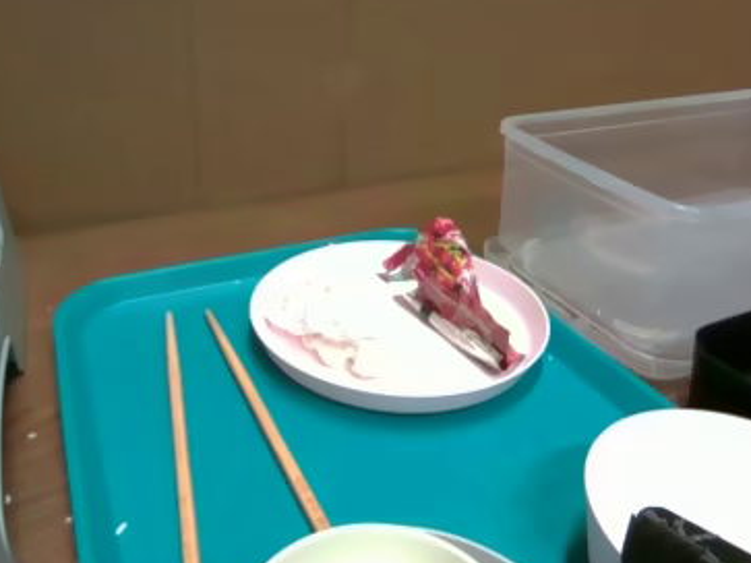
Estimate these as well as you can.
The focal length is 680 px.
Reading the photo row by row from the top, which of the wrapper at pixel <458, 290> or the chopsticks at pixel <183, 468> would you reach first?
the wrapper
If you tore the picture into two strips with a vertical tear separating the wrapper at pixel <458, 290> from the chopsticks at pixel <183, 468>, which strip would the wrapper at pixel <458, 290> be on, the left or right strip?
right
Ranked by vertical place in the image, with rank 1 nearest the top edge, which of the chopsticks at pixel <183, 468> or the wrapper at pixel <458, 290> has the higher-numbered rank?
the chopsticks
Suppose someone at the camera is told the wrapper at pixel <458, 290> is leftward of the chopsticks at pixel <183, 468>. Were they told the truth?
no
